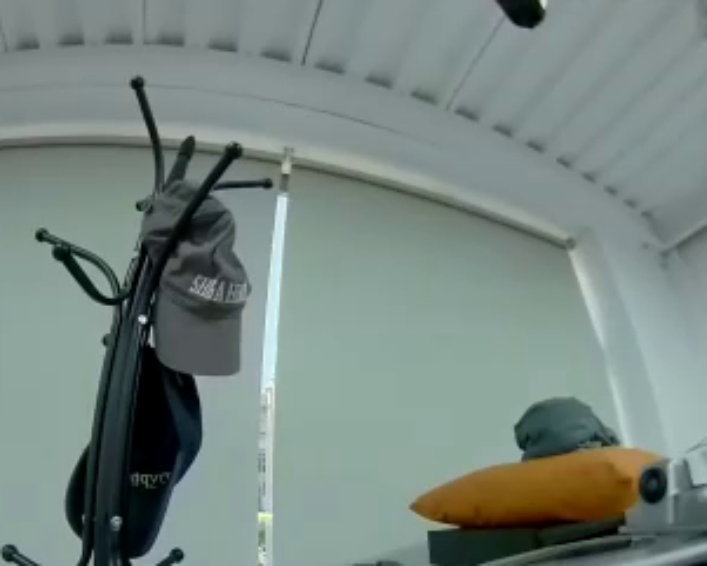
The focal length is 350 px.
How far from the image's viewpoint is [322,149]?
170.8cm

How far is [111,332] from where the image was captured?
420 millimetres

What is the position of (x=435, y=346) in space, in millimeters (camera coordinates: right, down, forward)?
(319, 236, 1340)

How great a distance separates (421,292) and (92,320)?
3.965ft

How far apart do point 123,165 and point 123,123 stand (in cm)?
21.5

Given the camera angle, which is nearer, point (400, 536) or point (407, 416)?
point (400, 536)

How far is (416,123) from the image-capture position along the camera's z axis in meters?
1.811

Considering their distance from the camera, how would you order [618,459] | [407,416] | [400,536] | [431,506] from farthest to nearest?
[407,416] > [400,536] > [431,506] > [618,459]

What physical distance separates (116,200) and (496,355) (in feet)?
5.460

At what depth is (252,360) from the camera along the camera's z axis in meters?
1.095

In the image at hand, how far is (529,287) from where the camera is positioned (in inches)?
69.62

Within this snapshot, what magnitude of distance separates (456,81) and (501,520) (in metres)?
1.936

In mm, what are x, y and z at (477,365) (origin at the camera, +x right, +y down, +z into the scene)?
(504, 314, 1352)

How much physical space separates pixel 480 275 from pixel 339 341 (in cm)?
82.9

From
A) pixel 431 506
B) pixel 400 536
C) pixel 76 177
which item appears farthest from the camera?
pixel 76 177

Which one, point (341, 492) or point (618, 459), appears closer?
point (618, 459)

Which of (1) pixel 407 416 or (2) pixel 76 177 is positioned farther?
(2) pixel 76 177

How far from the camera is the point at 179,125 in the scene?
1.523 m

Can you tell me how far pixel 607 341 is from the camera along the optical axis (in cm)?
173.1

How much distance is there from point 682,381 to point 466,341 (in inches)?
60.41

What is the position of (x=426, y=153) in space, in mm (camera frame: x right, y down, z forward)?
(353, -658, 1818)

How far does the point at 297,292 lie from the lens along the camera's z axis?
129.6 centimetres

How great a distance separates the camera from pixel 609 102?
1721 mm
